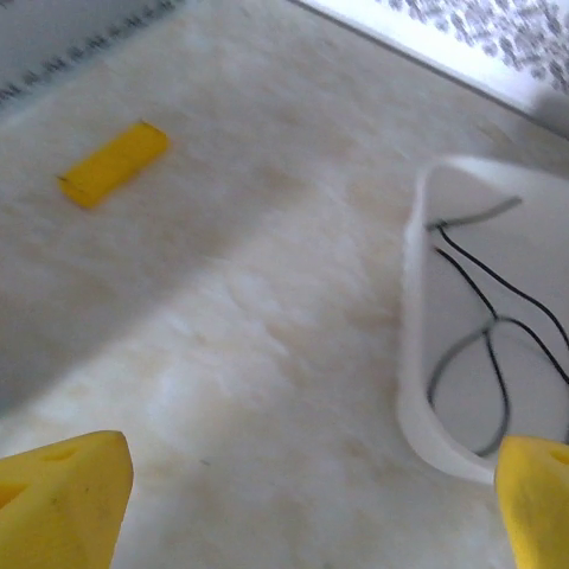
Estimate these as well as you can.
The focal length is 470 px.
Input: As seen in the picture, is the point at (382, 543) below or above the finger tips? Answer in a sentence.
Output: In the picture, the point at (382, 543) is below the finger tips.
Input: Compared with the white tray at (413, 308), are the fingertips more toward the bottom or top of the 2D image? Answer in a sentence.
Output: The fingertips are nearer the bottom of the 2D image than the white tray at (413, 308).
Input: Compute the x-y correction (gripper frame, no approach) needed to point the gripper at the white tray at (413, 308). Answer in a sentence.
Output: Move the gripper 6.4 cm right and 7.2 cm down.
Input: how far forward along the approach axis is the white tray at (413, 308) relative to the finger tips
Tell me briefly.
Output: 19.6 cm forward.
